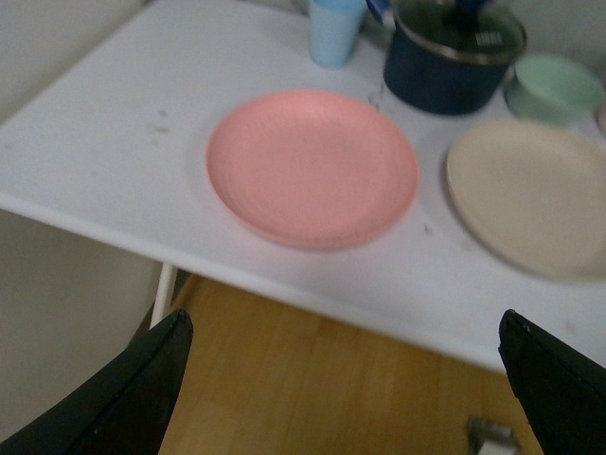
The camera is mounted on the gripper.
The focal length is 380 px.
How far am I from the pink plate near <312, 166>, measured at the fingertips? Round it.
0.34 m.

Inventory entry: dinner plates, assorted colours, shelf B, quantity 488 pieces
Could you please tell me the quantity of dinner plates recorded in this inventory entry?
The recorded quantity is 488 pieces.

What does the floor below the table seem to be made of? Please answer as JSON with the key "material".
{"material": "wood"}

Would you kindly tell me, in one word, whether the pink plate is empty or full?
Empty

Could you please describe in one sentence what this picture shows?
A robot gripper's two dark fingers are in front of a white table holding a pink plate, a beige plate, a dark blue pot, a light blue cup and a green bowl or cup, with a brown floor below.

